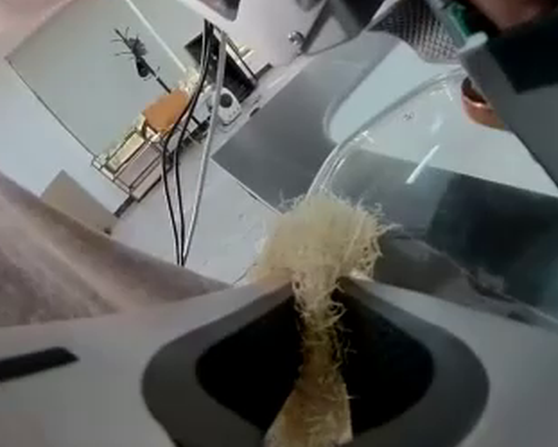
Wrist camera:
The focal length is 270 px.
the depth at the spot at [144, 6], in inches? 106.3 in.
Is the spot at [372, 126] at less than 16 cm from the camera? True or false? False.
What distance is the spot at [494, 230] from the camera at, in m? 0.119 m.
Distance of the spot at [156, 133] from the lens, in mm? 3232 mm.
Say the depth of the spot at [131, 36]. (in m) 2.823 m.
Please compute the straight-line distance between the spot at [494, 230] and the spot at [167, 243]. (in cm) 268.0 cm.
